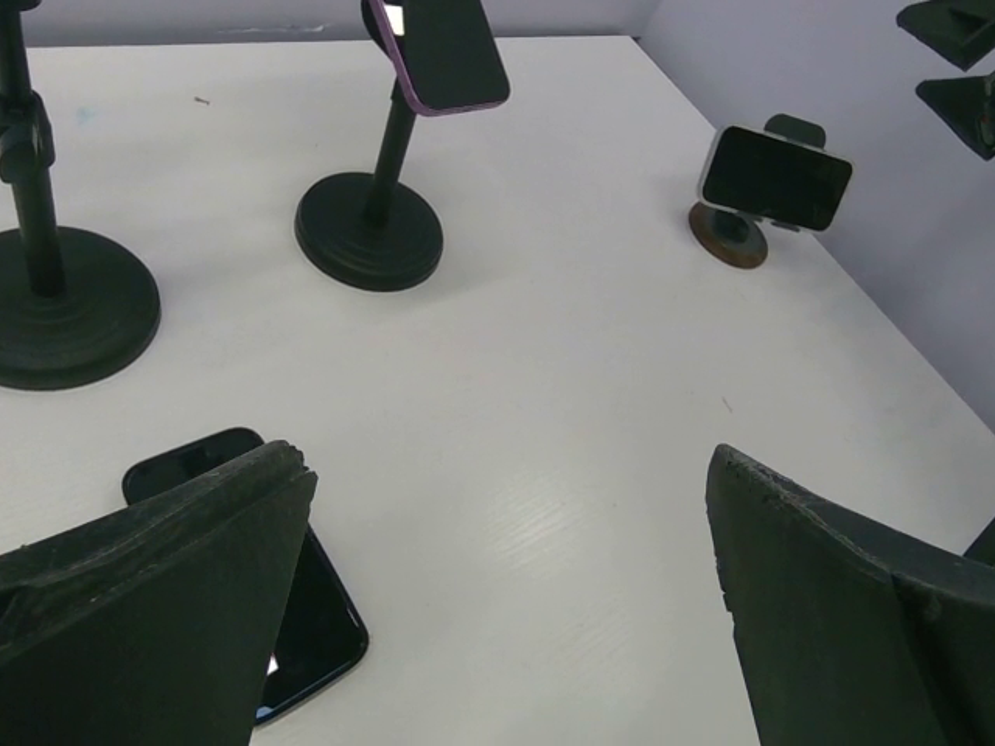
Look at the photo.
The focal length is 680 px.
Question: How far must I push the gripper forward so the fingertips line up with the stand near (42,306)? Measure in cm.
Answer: 18.6

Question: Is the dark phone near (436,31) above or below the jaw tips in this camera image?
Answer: above

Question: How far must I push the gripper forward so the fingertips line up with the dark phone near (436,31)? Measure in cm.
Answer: 28.2

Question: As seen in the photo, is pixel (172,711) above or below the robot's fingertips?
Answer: below

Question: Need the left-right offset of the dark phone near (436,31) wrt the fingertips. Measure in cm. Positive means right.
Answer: -4.5

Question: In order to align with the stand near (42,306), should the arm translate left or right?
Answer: left

